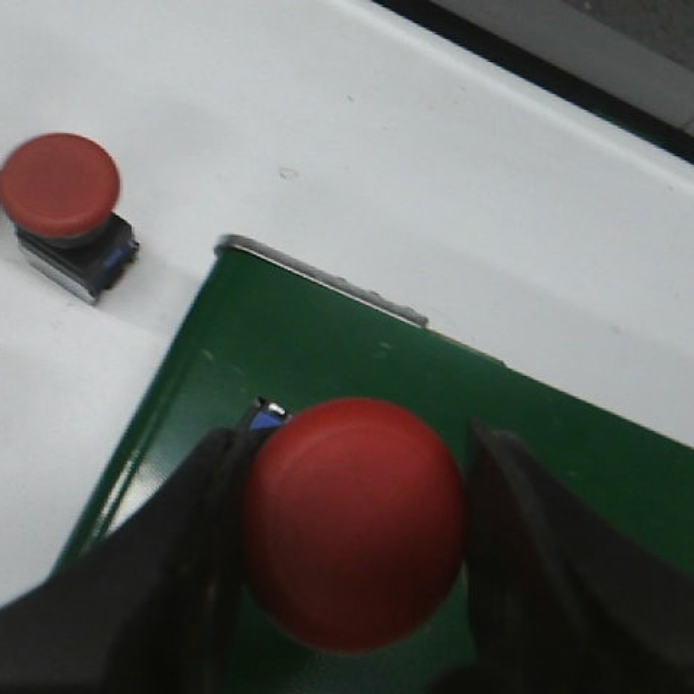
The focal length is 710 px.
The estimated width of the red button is 0.035 metres.
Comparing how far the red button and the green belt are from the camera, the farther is the green belt.
